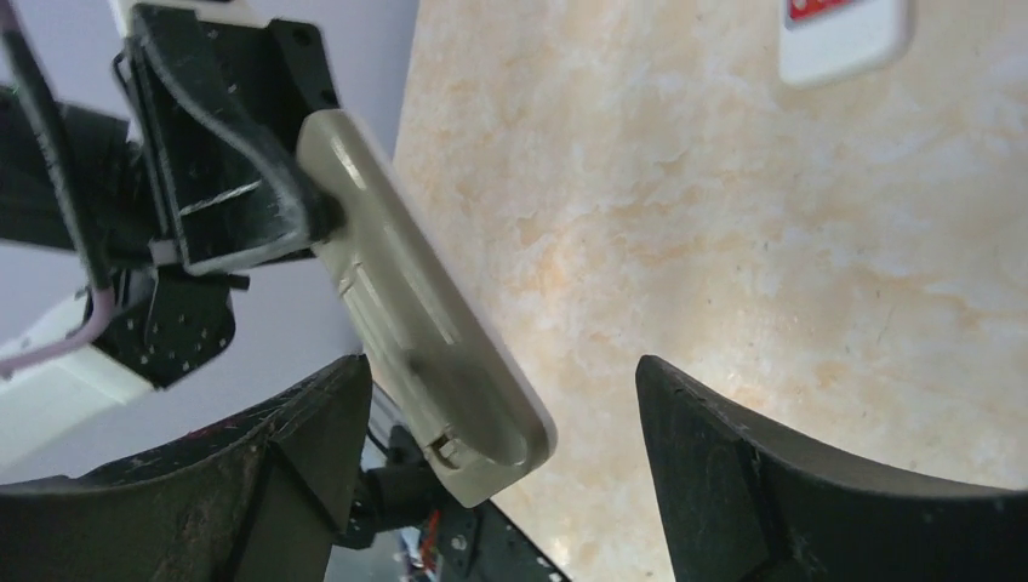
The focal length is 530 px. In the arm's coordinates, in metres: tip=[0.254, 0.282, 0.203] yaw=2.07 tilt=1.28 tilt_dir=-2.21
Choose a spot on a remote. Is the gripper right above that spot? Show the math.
Remote: at (412, 327)
Going straight down, the gripper lands at: (500, 366)
Error right in the image ≈ -0.015 m
Error up in the image ≈ 0.010 m
Image right, in the arm's axes = (cos(yaw), sin(yaw)) = (cos(2.07), sin(2.07)) = (-0.479, 0.878)
Image up, in the arm's axes = (-sin(yaw), cos(yaw)) = (-0.878, -0.479)
Move = error right × image right + error up × image up = -0.015 × (-0.479, 0.878) + 0.010 × (-0.878, -0.479) = (-0.002, -0.018) m
Goal = tip + move = (0.254, 0.282) + (-0.002, -0.018) = (0.252, 0.264) m
Length of the move = √((-0.002)² + (-0.018)²) = 0.018 m
Lined up (within 0.02 m)? 0.018 < 0.02, so yes
